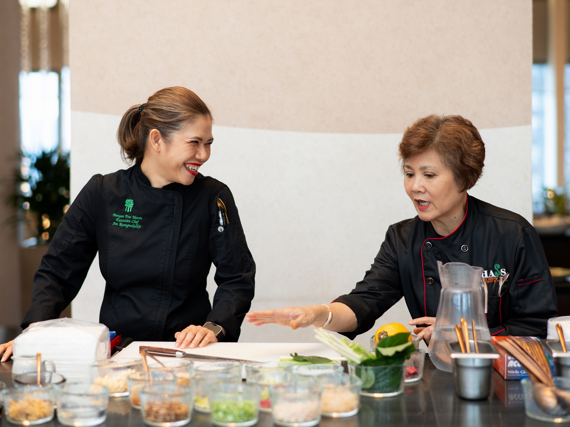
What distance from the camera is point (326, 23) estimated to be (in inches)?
110

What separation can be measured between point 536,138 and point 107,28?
828 cm

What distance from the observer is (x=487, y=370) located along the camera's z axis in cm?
120

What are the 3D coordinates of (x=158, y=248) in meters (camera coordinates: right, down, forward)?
(-0.43, 0.12, 2.00)

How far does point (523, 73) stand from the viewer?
284 centimetres

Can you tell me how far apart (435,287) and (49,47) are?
989 cm

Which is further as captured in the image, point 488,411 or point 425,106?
point 425,106

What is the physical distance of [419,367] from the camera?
1.36 m

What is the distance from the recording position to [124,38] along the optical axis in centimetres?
274

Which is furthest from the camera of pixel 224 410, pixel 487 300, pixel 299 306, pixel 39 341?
pixel 299 306

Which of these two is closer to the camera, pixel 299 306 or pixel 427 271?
pixel 427 271

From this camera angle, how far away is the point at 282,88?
282 centimetres

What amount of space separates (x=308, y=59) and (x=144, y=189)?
117 centimetres

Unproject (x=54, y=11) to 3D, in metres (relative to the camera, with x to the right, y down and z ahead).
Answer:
(-4.24, -3.72, 10.77)

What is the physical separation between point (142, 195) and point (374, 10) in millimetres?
1510

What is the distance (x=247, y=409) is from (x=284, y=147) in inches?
74.3

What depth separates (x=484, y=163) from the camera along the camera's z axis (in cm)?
292

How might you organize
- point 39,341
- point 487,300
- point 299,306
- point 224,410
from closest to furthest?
point 224,410 < point 39,341 < point 487,300 < point 299,306

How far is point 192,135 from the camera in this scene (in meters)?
1.99

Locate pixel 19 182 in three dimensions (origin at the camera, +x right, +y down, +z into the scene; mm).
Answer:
(-2442, -286, 5364)

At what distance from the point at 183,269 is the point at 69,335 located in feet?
2.16

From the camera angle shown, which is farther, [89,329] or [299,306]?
[299,306]

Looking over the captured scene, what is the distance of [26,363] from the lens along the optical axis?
129cm
